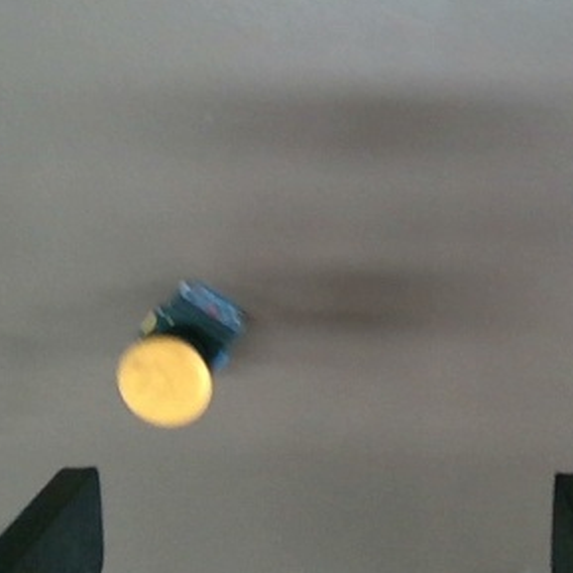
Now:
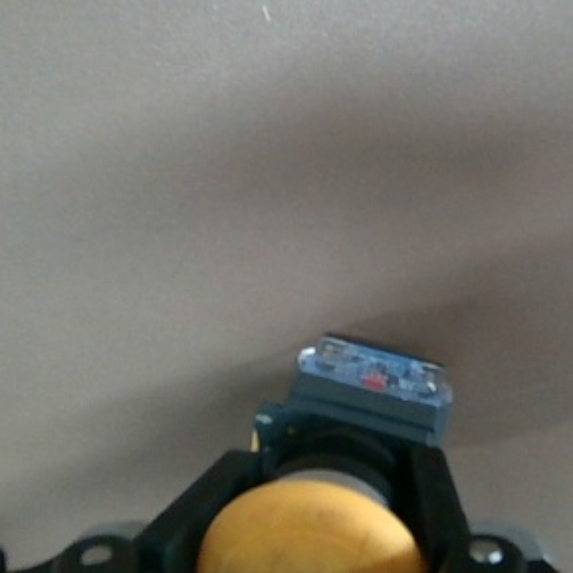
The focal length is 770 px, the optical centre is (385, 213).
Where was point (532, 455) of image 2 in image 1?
[259, 364]
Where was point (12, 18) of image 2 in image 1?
[87, 69]
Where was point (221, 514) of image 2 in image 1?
on the gripper
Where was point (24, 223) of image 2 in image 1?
[54, 163]
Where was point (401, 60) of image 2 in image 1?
[263, 161]
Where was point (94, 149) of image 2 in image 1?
[103, 143]
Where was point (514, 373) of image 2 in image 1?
[264, 322]
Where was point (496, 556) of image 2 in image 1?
on the gripper
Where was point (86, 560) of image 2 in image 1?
on the gripper
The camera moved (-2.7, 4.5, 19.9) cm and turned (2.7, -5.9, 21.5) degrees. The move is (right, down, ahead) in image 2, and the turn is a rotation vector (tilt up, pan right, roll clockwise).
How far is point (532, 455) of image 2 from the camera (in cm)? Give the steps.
Match in image 1: (259, 364)
Lens distortion: small
Corrected for the turn = (259, 364) rotated by (-2.7, 5.9, -21.5) degrees = (407, 421)
Parallax in x = 407 - 532 = -125 px
Pixels from centre = 407 - 385 = 22 px
Depth = (focal length * move right - pixels from centre * move ahead) / parallax = (770 * (-2.7) - 22 * 19.9) / (-125) = (-2079 - 437.8) / (-125) = -2516.8 / (-125) = 20.1 cm
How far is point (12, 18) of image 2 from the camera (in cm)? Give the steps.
Match in image 1: (87, 69)
Lens distortion: small
Corrected for the turn = (87, 69) rotated by (-2.7, 5.9, -21.5) degrees = (151, 210)
Parallax in y = 210 - 18 = 192 px
Pixels from centre = 210 - 213 = -3 px
Depth = (focal length * move down - pixels from centre * move ahead) / parallax = (770 * 4.5 - (-3) * 19.9) / 192 = (3465 - (-59.7)) / 192 = 3524.7 / 192 = 18.4 cm
